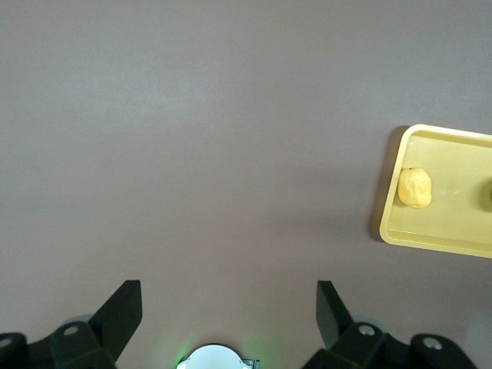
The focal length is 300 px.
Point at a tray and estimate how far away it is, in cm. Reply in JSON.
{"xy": [455, 224], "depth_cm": 65.8}
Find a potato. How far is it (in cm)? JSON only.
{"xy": [413, 181], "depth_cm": 60.9}
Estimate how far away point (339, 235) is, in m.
0.67
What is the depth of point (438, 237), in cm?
66.4
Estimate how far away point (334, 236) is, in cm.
66.7
